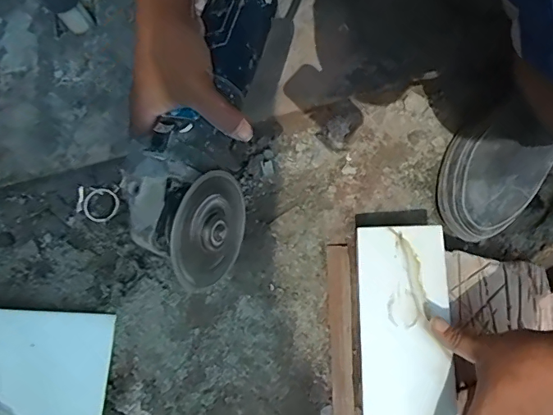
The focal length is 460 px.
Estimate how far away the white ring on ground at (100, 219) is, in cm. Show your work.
Endpoints: (80, 201), (120, 201)
Physical size: about 5.1 cm
Size in pixels = 120 - 80 = 40 px
Distance = focal length * physical size / size in pixels = 460 * 5.1 / 40 = 58.6 cm
